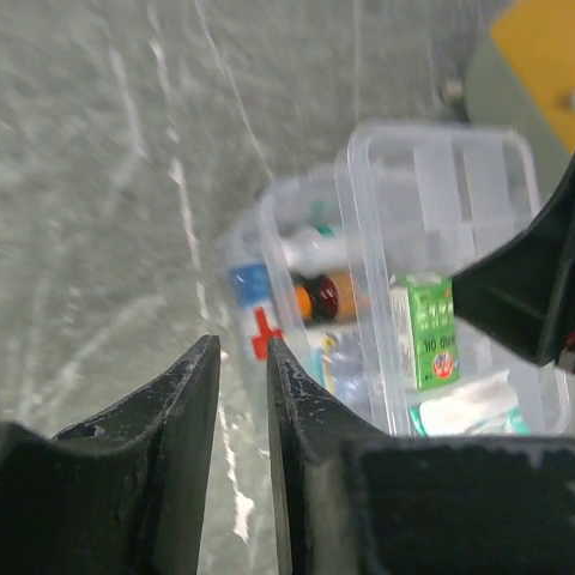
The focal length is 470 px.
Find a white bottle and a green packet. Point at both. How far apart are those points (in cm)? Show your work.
White bottle: pixel (314, 252), depth ≈ 40.7 cm
Green packet: pixel (421, 296), depth ≈ 25.4 cm
Offset in the image plane ≈ 5.5 cm
Depth offset = 40.7 - 25.4 = 15.3 cm
Distance = √(offset in the image plane² + depth offset²) = √(5.5² + 15.3²) = 16.3 cm
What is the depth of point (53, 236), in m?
0.360
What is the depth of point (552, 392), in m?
0.313
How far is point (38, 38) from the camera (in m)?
0.383
